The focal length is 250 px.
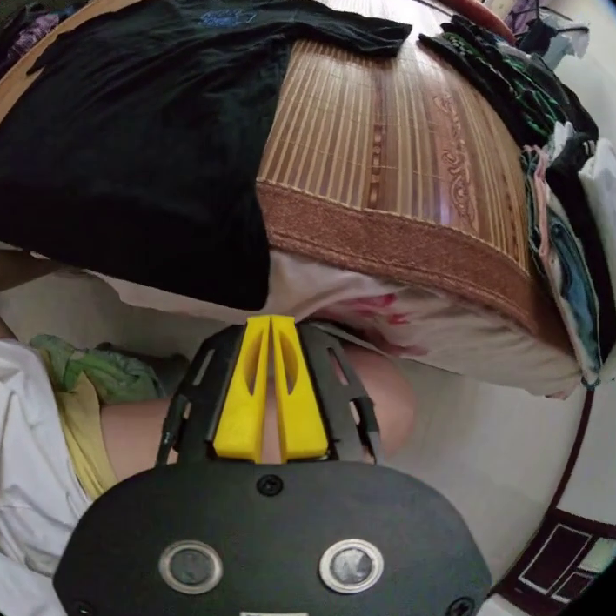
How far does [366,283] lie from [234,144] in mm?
195

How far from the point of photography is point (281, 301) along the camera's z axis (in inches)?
9.77

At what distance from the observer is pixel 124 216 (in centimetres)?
20.3

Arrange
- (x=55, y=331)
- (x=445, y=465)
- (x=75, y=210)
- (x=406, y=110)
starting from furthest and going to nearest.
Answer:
(x=445, y=465)
(x=55, y=331)
(x=406, y=110)
(x=75, y=210)

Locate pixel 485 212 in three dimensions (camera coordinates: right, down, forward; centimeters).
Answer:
(20.6, -10.2, 22.8)

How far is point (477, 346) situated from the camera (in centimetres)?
29.2

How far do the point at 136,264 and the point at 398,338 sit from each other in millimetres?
327

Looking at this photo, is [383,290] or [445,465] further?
[445,465]

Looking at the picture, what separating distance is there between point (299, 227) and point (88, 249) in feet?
0.864

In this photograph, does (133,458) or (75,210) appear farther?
(133,458)

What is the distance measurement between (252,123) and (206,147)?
58 millimetres

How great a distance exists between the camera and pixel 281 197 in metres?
0.220

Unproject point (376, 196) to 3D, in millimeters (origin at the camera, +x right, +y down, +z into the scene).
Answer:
(73, -114, 236)

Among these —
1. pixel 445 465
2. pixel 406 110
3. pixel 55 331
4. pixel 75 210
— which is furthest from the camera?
pixel 445 465

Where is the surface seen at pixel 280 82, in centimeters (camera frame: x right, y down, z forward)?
(-2.6, -28.9, 23.3)

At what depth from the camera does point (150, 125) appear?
0.204 meters

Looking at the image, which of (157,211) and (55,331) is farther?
(55,331)

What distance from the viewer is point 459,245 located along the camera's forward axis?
220mm

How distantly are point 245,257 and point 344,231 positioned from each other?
0.099m

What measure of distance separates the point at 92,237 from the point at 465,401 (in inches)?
52.19

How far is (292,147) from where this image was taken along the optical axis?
23.2 cm

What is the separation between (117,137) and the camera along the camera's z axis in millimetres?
196

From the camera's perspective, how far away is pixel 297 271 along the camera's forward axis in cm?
22.7
